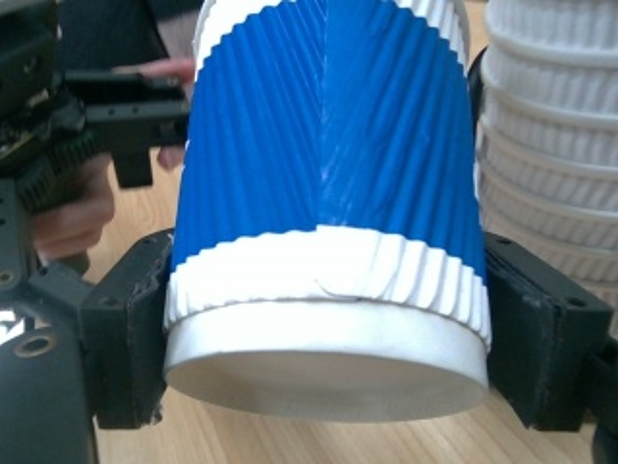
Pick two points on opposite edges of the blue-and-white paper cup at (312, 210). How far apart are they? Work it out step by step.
True size ≈ 5.3 cm
Opposite edges: (180, 210), (477, 210)
Size in the image = 477 - 180 = 297 px
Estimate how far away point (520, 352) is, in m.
0.078
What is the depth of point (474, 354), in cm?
6.6
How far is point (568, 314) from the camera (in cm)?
6.8
